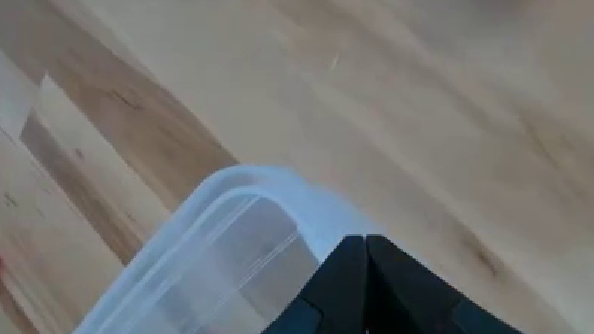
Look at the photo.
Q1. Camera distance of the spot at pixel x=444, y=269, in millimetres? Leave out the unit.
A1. 156

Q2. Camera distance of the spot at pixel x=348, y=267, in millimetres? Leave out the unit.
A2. 85

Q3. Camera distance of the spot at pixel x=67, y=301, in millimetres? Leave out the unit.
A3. 257

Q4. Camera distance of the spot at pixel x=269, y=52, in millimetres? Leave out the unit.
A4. 177

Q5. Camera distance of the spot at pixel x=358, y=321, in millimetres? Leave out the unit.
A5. 66

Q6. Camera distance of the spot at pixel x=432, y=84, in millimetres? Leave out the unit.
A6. 150

